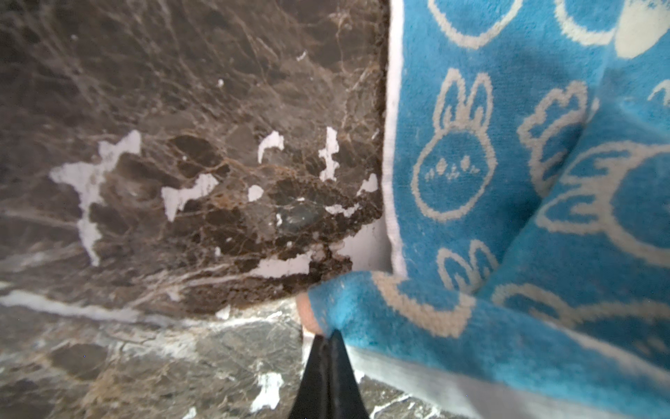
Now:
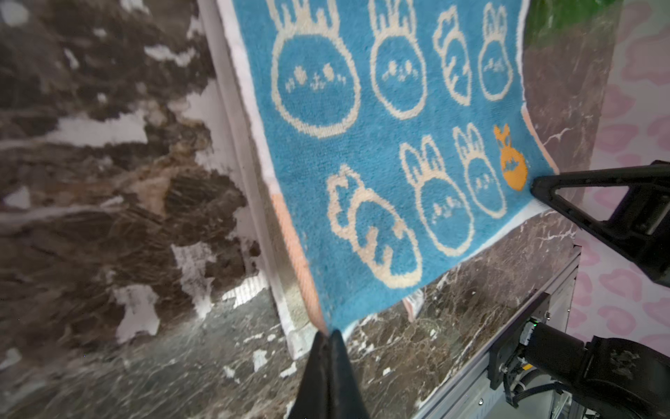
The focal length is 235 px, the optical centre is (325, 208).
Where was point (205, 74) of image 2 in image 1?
[360, 222]
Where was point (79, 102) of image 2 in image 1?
[275, 248]
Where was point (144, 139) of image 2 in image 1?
[307, 271]
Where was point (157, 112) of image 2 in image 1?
[321, 252]
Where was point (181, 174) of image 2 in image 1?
hidden
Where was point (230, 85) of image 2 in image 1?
[376, 227]
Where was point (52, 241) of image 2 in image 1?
[233, 340]
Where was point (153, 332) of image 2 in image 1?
[273, 406]
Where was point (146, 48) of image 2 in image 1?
[326, 206]
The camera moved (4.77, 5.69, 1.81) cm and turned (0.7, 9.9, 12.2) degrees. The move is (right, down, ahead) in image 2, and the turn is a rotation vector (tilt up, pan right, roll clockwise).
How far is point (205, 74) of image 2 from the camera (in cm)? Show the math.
Match in image 1: (360, 222)
Lens distortion: small, but non-square pixels can throw off triangulation
Depth by eye ≈ 9.6 cm
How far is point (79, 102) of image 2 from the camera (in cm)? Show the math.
Match in image 1: (275, 248)
Lens distortion: small
Corrected for the turn = (275, 248) rotated by (-0.7, -9.9, -12.2) degrees = (241, 268)
Shift in y = 268 - 102 = 166 px
Pixels from centre = 268 - 208 = 60 px
Depth = (focal length · move down - pixels from centre · move ahead) / shift = (235 · 5.69 - 60 · 1.81) / 166 = (1337.15 - 108.6) / 166 = 1228.55 / 166 = 7.4 cm
